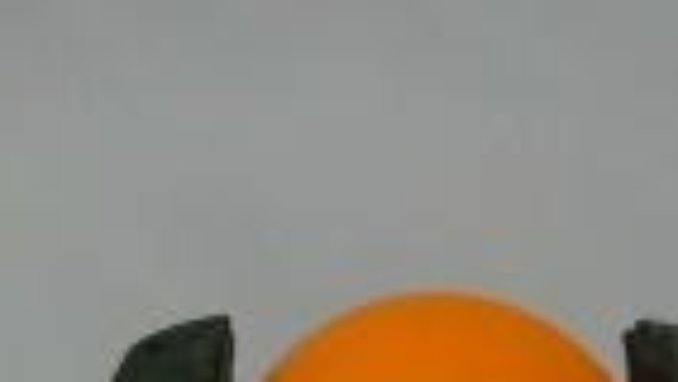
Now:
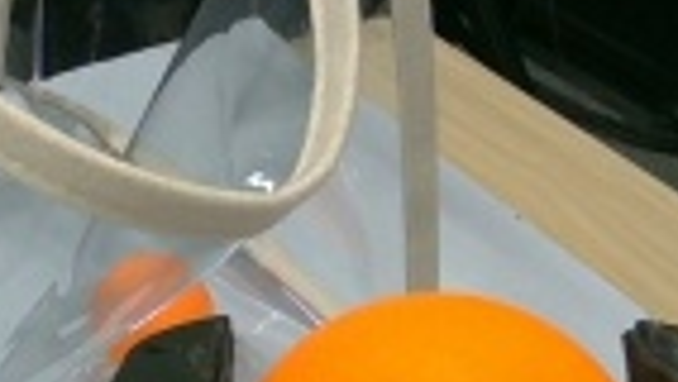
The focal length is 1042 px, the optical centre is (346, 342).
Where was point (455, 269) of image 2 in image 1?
out of view
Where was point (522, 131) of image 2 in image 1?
out of view
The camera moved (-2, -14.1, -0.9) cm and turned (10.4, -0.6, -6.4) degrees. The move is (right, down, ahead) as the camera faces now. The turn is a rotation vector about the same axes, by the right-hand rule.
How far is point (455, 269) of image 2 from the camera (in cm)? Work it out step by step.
In image 1: out of view, so can't triangulate
Depth ≈ 41.1 cm
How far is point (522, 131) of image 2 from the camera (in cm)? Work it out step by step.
In image 1: out of view, so can't triangulate
Depth ≈ 52.1 cm
